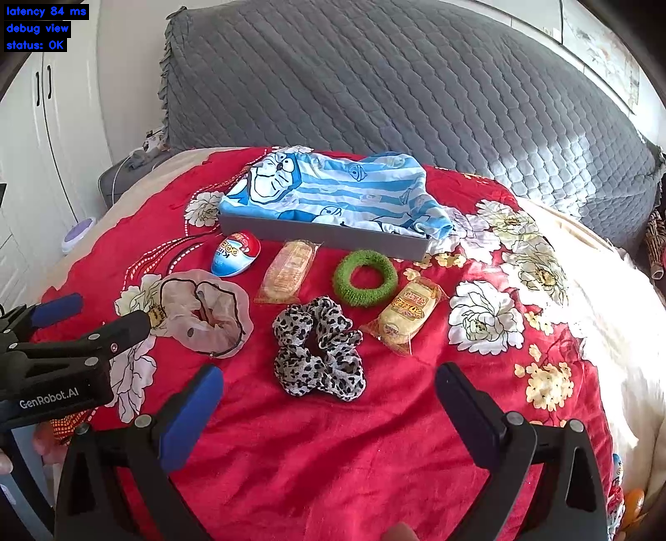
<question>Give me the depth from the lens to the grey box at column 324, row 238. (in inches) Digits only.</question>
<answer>13.1</answer>
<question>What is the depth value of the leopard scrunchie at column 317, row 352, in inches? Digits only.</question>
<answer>8.6</answer>
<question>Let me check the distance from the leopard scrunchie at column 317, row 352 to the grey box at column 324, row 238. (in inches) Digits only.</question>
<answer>6.6</answer>
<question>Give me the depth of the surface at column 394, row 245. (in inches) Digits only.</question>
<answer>12.5</answer>
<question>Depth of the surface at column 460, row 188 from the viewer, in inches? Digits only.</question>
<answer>18.3</answer>
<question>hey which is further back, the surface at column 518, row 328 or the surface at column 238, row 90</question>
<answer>surface at column 238, row 90</answer>
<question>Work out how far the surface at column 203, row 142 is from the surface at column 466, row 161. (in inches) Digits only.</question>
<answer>32.6</answer>
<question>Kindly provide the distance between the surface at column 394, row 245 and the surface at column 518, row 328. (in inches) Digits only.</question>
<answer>7.4</answer>
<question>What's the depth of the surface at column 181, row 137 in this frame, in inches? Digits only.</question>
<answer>25.9</answer>
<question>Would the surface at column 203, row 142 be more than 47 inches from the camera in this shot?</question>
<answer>No</answer>
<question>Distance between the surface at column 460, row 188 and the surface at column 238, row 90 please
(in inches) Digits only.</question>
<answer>26.6</answer>
